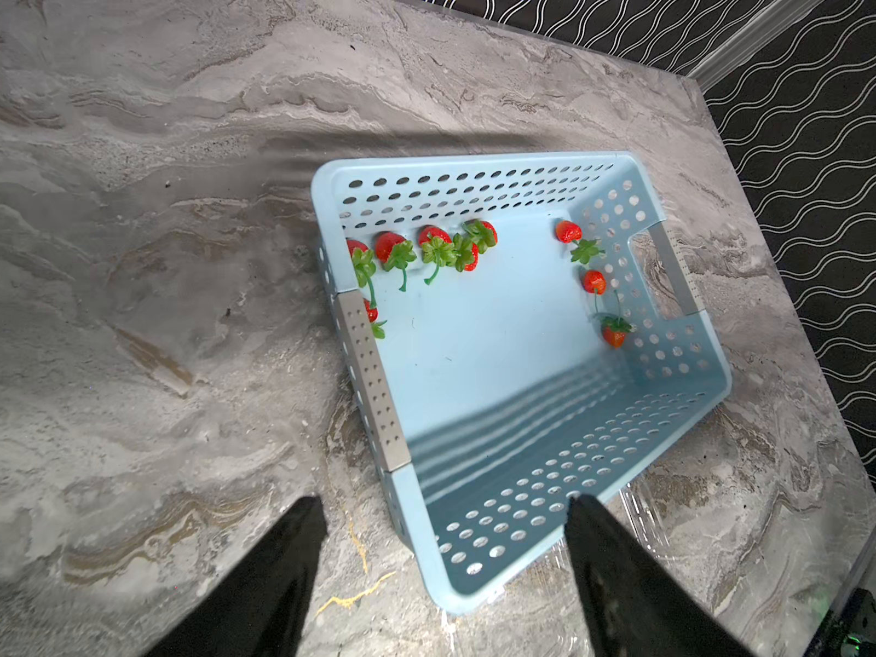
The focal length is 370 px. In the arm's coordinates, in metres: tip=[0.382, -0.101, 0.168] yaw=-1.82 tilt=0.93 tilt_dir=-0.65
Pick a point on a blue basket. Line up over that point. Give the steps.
Blue basket: at (514, 416)
Going straight down, the gripper lands at: (334, 485)
Error right in the picture ~ 0.138 m
Error up in the picture ~ 0.044 m
Picture right, in the arm's axes = (cos(yaw), sin(yaw)) = (cos(-1.82), sin(-1.82)) = (-0.247, -0.969)
Picture up, in the arm's axes = (-sin(yaw), cos(yaw)) = (0.969, -0.247)
Move = error right * picture right + error up * picture up = 0.138 * (-0.247, -0.969) + 0.044 * (0.969, -0.247) = (0.009, -0.145) m
Goal = tip + move = (0.382, -0.101) + (0.009, -0.145) = (0.391, -0.246) m
Distance to move = sqrt(0.009**2 + (-0.145)**2) = 0.145 m
Lined up to begin with (within 0.02 m)? 0.145 >= 0.02, so no
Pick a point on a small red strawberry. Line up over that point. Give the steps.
Small red strawberry: at (594, 283)
Going straight down, the gripper lands at: (334, 485)
Error right in the picture ~ 0.235 m
Error up in the picture ~ 0.168 m
Picture right, in the arm's axes = (cos(yaw), sin(yaw)) = (cos(-1.82), sin(-1.82)) = (-0.247, -0.969)
Picture up, in the arm's axes = (-sin(yaw), cos(yaw)) = (0.969, -0.247)
Move = error right * picture right + error up * picture up = 0.235 * (-0.247, -0.969) + 0.168 * (0.969, -0.247) = (0.105, -0.269) m
Goal = tip + move = (0.382, -0.101) + (0.105, -0.269) = (0.487, -0.370) m
Distance to move = sqrt(0.105**2 + (-0.269)**2) = 0.289 m
Lined up to begin with (within 0.02 m)? 0.289 >= 0.02, so no
